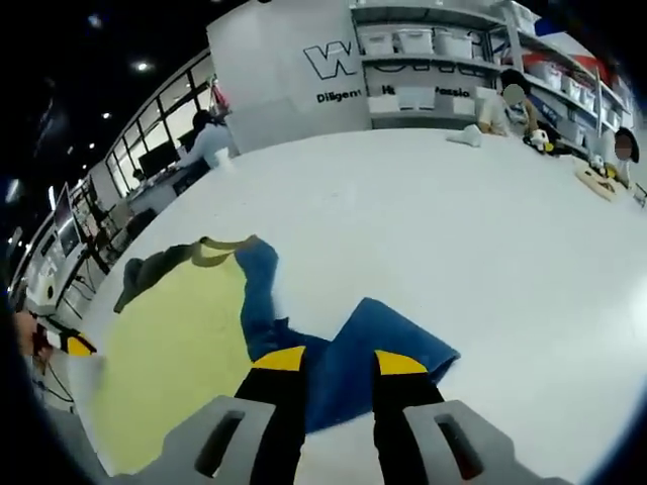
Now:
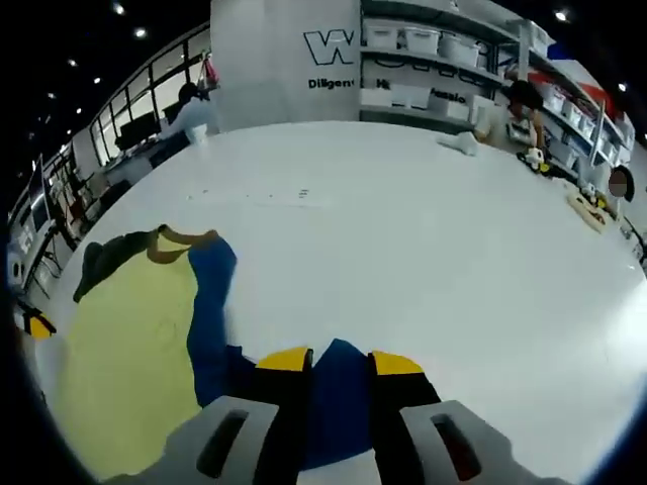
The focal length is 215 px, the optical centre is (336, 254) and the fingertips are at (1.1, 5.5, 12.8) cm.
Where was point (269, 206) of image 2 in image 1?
[302, 211]
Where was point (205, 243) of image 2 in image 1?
[248, 245]
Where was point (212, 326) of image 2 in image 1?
[263, 312]
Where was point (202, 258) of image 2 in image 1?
[248, 257]
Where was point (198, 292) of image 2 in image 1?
[247, 284]
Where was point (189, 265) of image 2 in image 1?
[236, 264]
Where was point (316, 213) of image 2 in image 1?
[345, 213]
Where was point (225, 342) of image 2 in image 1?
[275, 319]
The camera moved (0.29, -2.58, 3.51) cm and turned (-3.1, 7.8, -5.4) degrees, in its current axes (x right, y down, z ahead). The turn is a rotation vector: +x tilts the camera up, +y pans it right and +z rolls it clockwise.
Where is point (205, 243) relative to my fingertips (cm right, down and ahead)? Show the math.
Match in image 1: (248, 245)
Lens distortion: significant, but it mostly cancels in the depth
With the camera's turn undone = (248, 245) rotated by (3.1, -7.8, 5.4) degrees = (213, 222)
Shift in y = 222 - 243 = -21 px
Pixels from centre = 222 - 254 = -32 px
Depth = (focal length × move down - pixels from centre × move ahead) / shift = (215 × (-2.58) - (-32) × 3.51) / (-21) = (-554.7 - (-112.32)) / (-21) = -442.38 / (-21) = 21.1 cm
Right of the camera ≈ -14.9 cm
Down from the camera ≈ -1.3 cm
From the fingertips = (right, down, depth) - fingertips = (-14.9, -1.3, 21.1) - (1.1, 5.5, 12.8) = (-16.0, -6.8, 8.3) cm
Between the fingers? no
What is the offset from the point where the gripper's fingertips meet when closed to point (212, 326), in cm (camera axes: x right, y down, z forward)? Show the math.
Match in image 1: (263, 312)
Lens distortion: too large to triangulate
Depth by eye ≈ 13.9 cm
Right of the camera ≈ -9.6 cm
Down from the camera ≈ 5.6 cm
From the fingertips = (right, down, depth) - fingertips = (-9.6, 5.6, 13.9) - (1.1, 5.5, 12.8) = (-10.7, 0.1, 1.1) cm
Between the fingers? no
